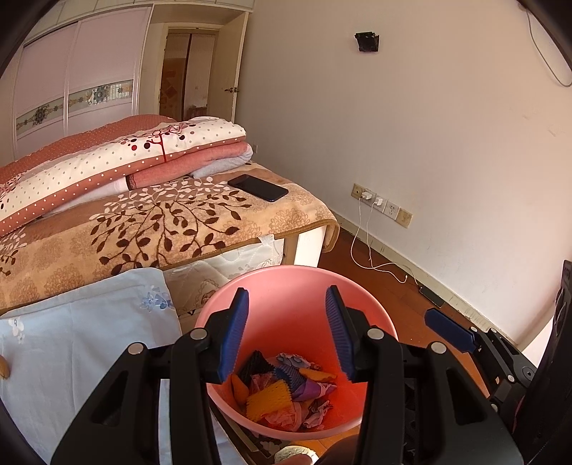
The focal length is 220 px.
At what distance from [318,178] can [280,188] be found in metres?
1.093

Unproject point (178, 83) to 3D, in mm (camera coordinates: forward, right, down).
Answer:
(2411, -1621, -2268)

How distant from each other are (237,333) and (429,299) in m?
1.191

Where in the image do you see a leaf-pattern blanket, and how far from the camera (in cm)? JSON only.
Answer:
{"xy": [150, 229], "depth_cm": 36.1}

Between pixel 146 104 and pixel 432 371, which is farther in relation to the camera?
pixel 146 104

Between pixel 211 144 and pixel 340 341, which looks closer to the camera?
pixel 340 341

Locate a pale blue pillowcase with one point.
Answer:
(72, 343)

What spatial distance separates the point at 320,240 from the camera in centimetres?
58.3

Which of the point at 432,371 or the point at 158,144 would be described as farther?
the point at 158,144

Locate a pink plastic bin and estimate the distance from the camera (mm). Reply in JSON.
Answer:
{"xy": [286, 286], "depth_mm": 304}

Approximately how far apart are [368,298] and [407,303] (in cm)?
86.4

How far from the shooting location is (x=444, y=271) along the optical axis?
0.961 metres

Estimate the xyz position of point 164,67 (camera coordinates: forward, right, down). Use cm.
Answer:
(211.5, -178.1, -244.8)

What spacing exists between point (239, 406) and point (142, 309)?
22.4 cm

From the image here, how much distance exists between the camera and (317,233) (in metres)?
0.560

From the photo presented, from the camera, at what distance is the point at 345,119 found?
1.224 meters

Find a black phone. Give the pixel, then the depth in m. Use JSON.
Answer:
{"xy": [258, 187], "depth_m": 0.535}

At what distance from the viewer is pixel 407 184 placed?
103.7cm

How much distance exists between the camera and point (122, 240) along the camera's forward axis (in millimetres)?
323

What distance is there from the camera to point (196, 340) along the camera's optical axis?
71 millimetres

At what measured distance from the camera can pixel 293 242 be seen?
54.0 cm
